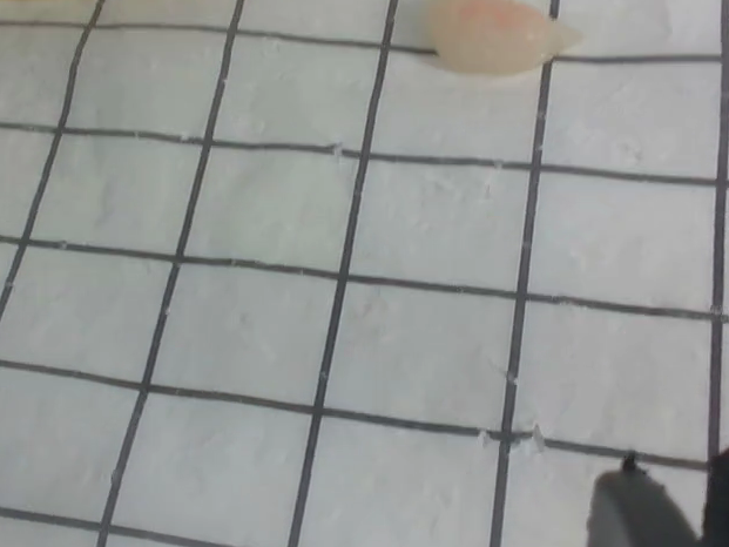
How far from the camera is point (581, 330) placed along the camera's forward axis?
283mm

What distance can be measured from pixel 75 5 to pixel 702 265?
213 millimetres

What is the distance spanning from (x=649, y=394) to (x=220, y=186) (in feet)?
0.435

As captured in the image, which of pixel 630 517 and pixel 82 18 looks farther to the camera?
pixel 82 18

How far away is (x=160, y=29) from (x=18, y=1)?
54 millimetres

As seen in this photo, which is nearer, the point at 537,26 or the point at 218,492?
the point at 218,492

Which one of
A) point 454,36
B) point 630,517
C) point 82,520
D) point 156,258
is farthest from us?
point 454,36

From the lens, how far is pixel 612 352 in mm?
279

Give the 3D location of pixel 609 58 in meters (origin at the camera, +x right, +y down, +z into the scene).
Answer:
(0.071, -0.063, 0.321)

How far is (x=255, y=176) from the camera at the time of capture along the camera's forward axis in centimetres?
31.3

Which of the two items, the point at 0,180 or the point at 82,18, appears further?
the point at 82,18

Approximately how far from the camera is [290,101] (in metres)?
0.324

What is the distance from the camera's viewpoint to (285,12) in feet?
1.118

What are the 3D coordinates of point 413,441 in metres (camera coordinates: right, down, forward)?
(0.012, 0.043, 0.273)

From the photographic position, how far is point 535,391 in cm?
27.6

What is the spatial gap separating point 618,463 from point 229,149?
142mm

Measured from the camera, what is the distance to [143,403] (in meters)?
0.283

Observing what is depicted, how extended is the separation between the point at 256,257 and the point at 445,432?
0.242 feet

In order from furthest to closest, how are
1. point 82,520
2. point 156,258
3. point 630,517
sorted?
point 156,258 > point 82,520 > point 630,517

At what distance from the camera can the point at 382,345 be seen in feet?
0.937

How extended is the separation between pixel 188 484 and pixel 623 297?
4.86 inches

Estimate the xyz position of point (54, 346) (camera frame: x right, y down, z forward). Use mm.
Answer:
(-87, 21, 293)

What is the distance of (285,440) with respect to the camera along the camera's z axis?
275 mm
